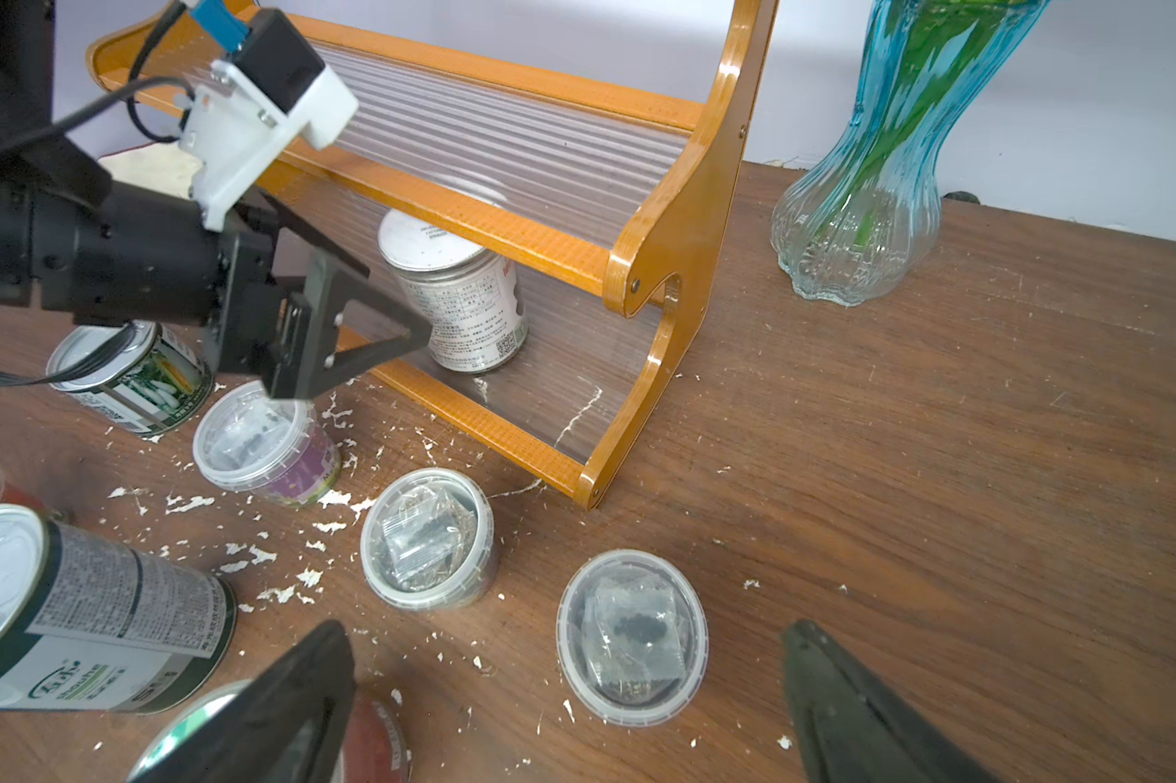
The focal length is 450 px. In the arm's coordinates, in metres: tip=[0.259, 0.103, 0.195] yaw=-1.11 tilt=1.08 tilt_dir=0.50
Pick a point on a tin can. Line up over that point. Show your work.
Tin can: pixel (54, 620)
Spot straight below the gripper: (585, 696)
Gap right in the picture ≈ -0.222 m
Gap up in the picture ≈ 0.021 m
Picture right, in the arm's axes = (cos(yaw), sin(yaw)) = (cos(-1.11), sin(-1.11)) = (0.445, -0.896)
Picture up, in the arm's axes = (-sin(yaw), cos(yaw)) = (0.896, 0.445)
Move = gap right × picture right + gap up × picture up = -0.222 × (0.445, -0.896) + 0.021 × (0.896, 0.445) = (-0.080, 0.208) m
New position = tip + move = (0.259, 0.103) + (-0.080, 0.208) = (0.179, 0.311) m
Length of the move = √((-0.080)² + 0.208²) = 0.223 m
Lined up to begin with (within 0.02 m)? 0.223 ≥ 0.02, so no
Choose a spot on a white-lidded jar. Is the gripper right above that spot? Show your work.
White-lidded jar: pixel (453, 578)
Spot straight below the gripper: (585, 696)
Gap right in the picture ≈ -0.065 m
Gap up in the picture ≈ 0.045 m
Picture right, in the arm's axes = (cos(yaw), sin(yaw)) = (cos(-1.11), sin(-1.11)) = (0.445, -0.896)
Picture up, in the arm's axes = (-sin(yaw), cos(yaw)) = (0.896, 0.445)
Move = gap right × picture right + gap up × picture up = -0.065 × (0.445, -0.896) + 0.045 × (0.896, 0.445) = (0.011, 0.078) m
New position = tip + move = (0.259, 0.103) + (0.011, 0.078) = (0.270, 0.181) m
Length of the move = √(0.011² + 0.078²) = 0.079 m
Lined up (within 0.02 m)? 0.079 ≥ 0.02, so no
